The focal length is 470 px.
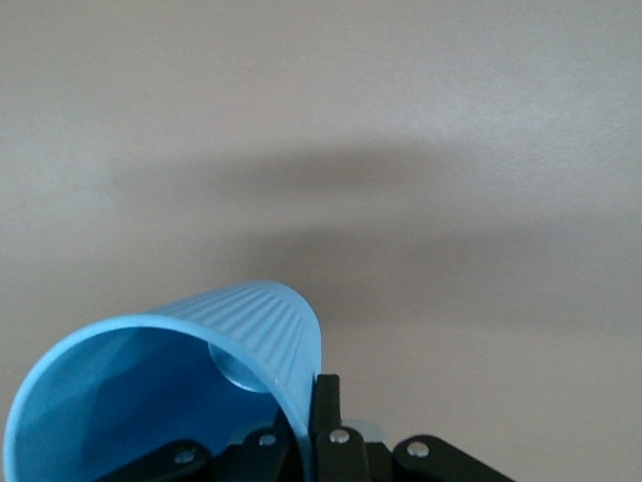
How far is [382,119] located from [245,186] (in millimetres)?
105

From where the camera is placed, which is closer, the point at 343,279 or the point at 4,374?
the point at 343,279

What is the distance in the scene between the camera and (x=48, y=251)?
367 millimetres

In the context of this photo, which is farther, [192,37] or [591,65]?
[192,37]

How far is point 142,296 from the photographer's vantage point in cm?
35.9

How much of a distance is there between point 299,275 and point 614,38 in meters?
0.246

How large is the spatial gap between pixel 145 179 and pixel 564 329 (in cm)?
30.5

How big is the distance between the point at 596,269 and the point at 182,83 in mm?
300

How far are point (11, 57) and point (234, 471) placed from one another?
362 millimetres

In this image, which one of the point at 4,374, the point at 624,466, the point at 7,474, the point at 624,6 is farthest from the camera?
the point at 4,374

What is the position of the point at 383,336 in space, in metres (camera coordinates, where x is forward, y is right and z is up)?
(0.326, 0.044, -0.066)

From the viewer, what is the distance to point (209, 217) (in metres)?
0.339

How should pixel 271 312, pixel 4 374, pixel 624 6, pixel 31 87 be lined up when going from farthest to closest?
pixel 4 374 > pixel 31 87 > pixel 624 6 > pixel 271 312

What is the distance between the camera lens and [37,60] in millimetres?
340

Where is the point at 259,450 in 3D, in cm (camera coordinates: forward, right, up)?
(11.5, -1.5, -5.0)

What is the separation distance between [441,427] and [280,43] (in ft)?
0.935

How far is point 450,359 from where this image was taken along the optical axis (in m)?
0.321

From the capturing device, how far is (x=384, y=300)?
32.2 cm

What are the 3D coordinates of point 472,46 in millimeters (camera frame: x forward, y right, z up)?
(281, 93, 120)

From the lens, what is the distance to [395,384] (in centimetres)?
33.0

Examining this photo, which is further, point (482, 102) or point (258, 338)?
point (482, 102)

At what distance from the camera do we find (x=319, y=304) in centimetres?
33.1

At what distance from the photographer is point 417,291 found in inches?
12.47
